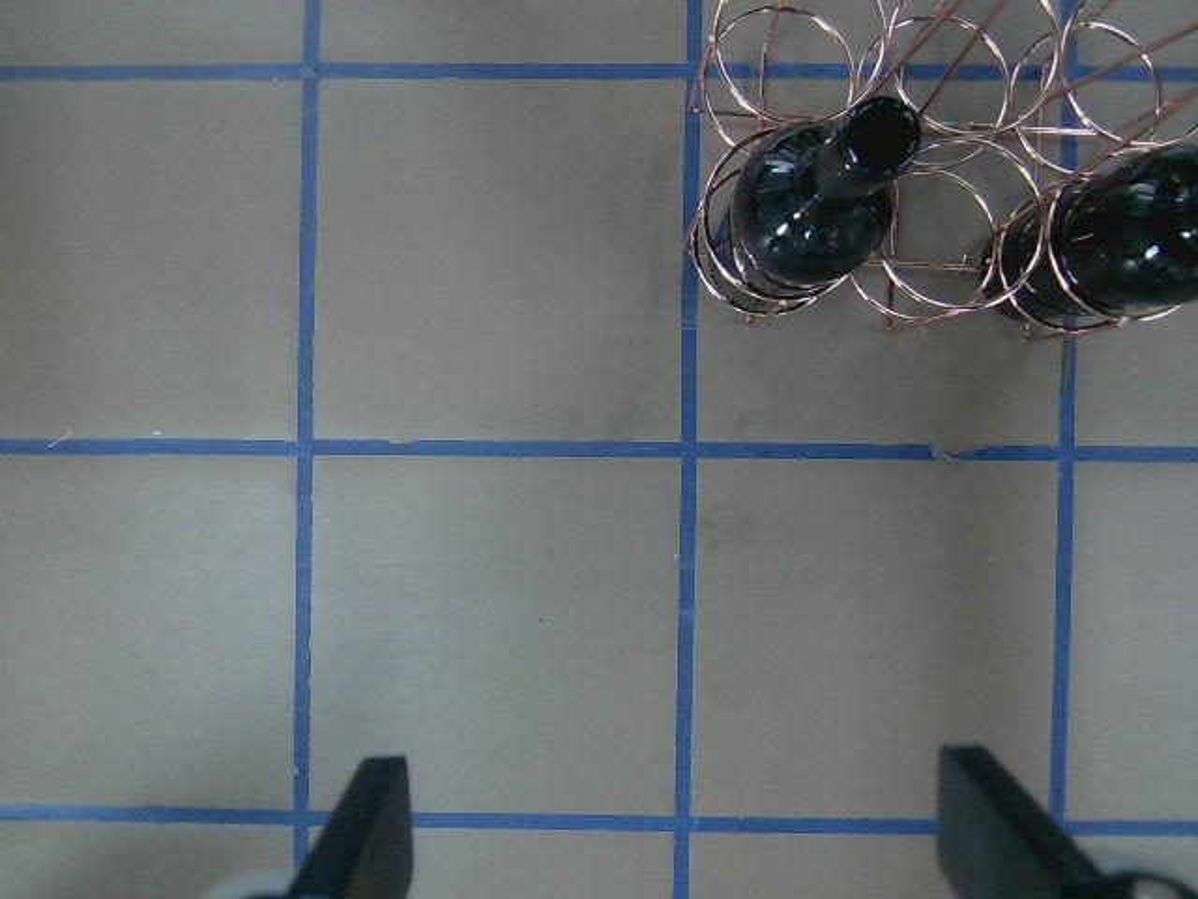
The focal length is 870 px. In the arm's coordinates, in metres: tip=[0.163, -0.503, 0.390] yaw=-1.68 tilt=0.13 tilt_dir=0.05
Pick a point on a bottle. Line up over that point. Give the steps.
Bottle: at (809, 214)
Where the gripper would land: (638, 564)
Gap right in the picture ≈ 0.072 m
Gap up in the picture ≈ 0.163 m
Picture right, in the arm's axes = (cos(yaw), sin(yaw)) = (cos(-1.68), sin(-1.68)) = (-0.109, -0.994)
Picture up, in the arm's axes = (-sin(yaw), cos(yaw)) = (0.994, -0.109)
Move = gap right × picture right + gap up × picture up = 0.072 × (-0.109, -0.994) + 0.163 × (0.994, -0.109) = (0.154, -0.089) m
Target = tip + move = (0.163, -0.503) + (0.154, -0.089) = (0.317, -0.592) m
Length of the move = √(0.154² + (-0.089)²) = 0.178 m
Already lined up (within 0.02 m)? 0.178 ≥ 0.02, so no
